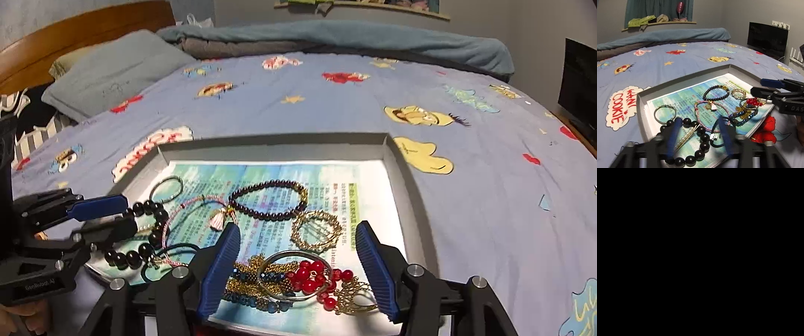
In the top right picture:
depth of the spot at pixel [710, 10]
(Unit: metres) 1.94
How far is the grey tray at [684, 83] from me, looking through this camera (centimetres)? 25
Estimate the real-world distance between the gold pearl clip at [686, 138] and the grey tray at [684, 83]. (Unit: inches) 6
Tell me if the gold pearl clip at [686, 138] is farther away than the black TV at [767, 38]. No.
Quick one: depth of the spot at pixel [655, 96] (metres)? 0.21
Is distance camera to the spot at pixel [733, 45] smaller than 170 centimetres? Yes.
